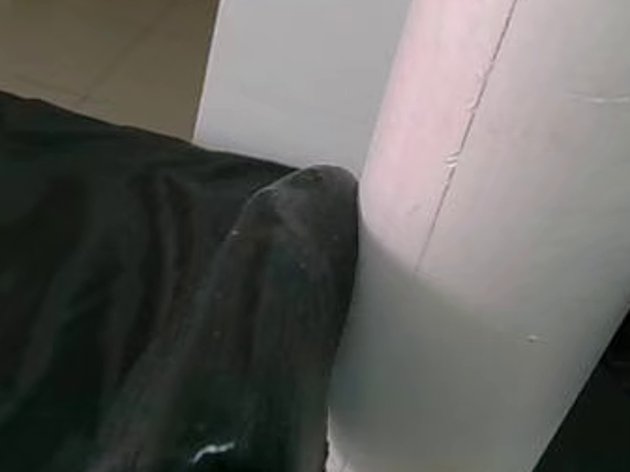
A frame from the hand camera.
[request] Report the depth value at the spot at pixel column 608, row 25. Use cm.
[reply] Roughly 6.0 centimetres.
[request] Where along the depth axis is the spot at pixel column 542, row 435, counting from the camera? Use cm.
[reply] 9.0 centimetres, roughly.
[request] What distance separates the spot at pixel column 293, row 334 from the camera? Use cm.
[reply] Maybe 6.5 centimetres.
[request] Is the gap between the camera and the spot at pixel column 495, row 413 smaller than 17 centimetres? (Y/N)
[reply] Y
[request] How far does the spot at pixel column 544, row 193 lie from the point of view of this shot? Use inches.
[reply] That's 2.7 inches.
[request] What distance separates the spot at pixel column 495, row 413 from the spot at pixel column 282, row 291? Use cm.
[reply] That's roughly 3.2 centimetres.
